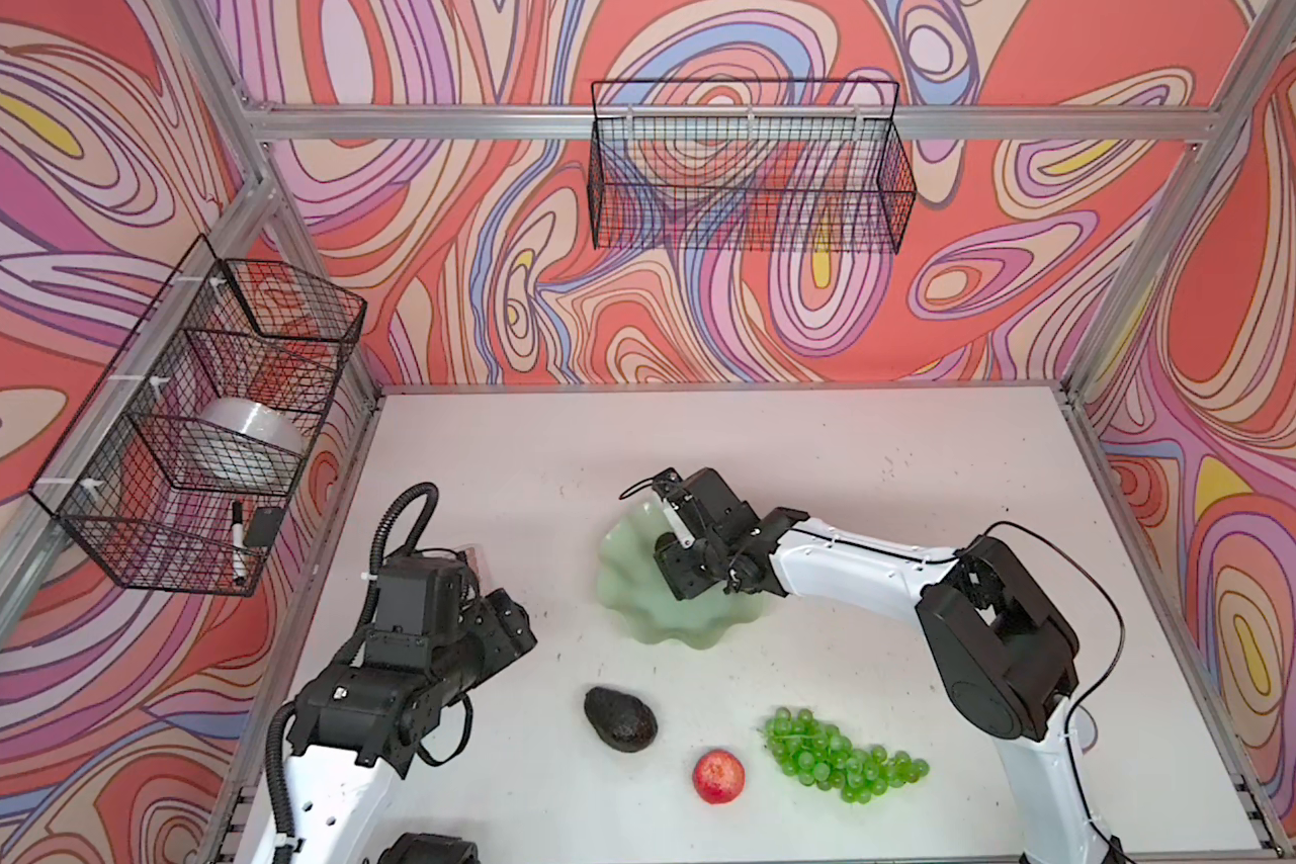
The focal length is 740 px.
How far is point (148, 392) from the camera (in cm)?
71.0
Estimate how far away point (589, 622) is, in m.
0.963
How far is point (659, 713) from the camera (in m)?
0.880
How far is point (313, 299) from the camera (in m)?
0.862
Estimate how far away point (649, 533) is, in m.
1.003
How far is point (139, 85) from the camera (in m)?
0.761
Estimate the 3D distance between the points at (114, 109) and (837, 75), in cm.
77.8
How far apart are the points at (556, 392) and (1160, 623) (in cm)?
95.8
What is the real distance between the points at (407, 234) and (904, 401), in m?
0.826
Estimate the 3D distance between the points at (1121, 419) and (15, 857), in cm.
141.2
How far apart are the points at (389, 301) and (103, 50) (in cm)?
46.4
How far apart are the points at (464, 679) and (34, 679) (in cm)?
36.5
